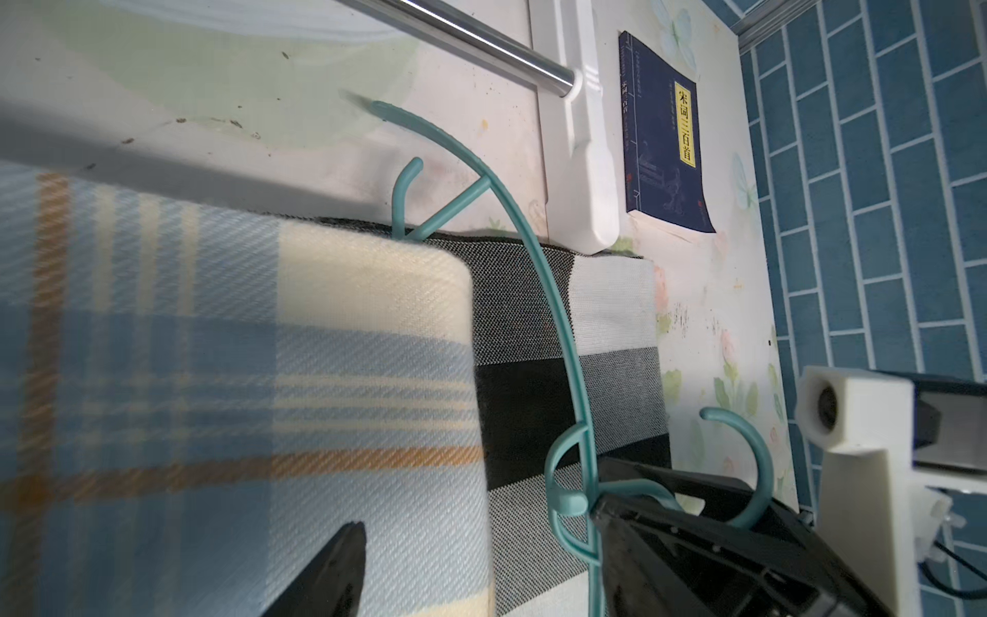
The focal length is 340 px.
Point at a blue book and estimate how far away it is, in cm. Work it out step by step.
Pixel: (659, 106)
Edge pixels: (648, 48), (671, 222)
Size in pixels = sqrt((671 - 648)^2 + (222 - 48)^2) = 176 px
True size: about 18.5 cm
Distance = focal length * true size / size in pixels = 340 * 18.5 / 176 = 35.7 cm
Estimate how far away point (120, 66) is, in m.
0.145
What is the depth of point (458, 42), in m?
0.214
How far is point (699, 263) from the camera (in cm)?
41.7
